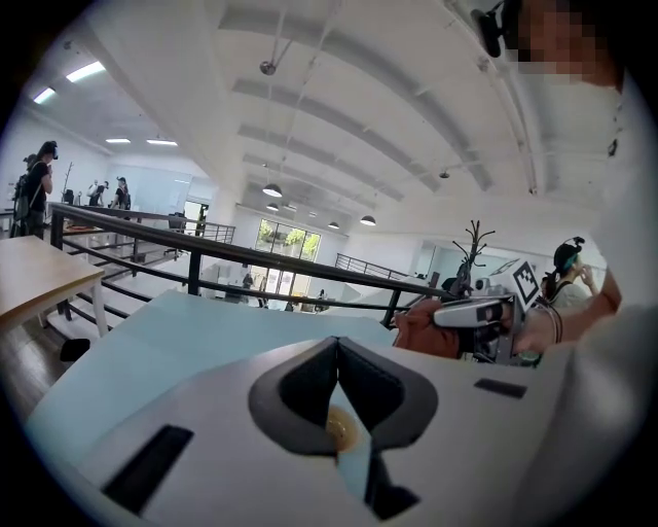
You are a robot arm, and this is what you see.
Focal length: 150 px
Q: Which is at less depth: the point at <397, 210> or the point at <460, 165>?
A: The point at <460, 165>.
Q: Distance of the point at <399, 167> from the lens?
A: 3.54 m.
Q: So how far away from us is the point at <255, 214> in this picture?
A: 6.40 m.
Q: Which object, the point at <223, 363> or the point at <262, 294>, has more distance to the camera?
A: The point at <262, 294>.
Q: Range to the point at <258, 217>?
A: 6.45 m.
